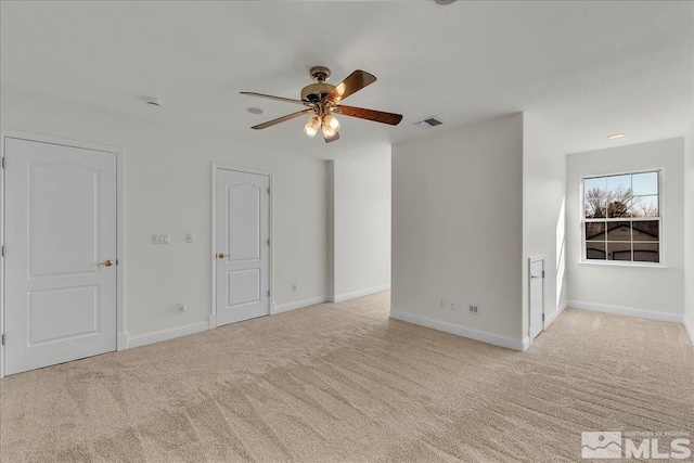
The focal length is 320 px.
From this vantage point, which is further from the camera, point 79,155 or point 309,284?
point 309,284

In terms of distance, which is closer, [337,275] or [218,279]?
[218,279]

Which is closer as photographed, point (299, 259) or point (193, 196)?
point (193, 196)

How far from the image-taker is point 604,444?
1.95 m

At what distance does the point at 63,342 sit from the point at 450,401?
370 cm

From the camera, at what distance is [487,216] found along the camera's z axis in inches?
145

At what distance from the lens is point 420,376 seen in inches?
111

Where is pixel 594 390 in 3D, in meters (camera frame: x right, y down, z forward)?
(1.99, 1.28, 2.56)

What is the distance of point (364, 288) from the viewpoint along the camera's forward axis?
6.25 m

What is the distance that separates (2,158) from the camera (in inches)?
114

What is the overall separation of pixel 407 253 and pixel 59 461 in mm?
3824

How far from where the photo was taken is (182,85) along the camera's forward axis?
2707 millimetres

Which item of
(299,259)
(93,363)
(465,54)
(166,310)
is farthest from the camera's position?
(299,259)

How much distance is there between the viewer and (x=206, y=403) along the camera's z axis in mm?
2400

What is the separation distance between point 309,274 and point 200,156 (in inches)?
98.7

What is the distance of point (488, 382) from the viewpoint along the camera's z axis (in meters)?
2.72

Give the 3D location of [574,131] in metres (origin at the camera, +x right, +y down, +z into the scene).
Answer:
(2.86, -1.26, 4.01)

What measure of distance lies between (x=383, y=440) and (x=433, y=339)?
1.94 m

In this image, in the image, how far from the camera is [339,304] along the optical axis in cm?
553

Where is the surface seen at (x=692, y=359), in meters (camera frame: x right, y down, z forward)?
(3.41, 1.26, 3.15)

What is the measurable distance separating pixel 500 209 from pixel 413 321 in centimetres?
189

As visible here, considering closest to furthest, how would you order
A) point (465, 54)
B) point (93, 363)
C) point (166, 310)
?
point (465, 54), point (93, 363), point (166, 310)

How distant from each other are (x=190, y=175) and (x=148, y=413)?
2.72 meters
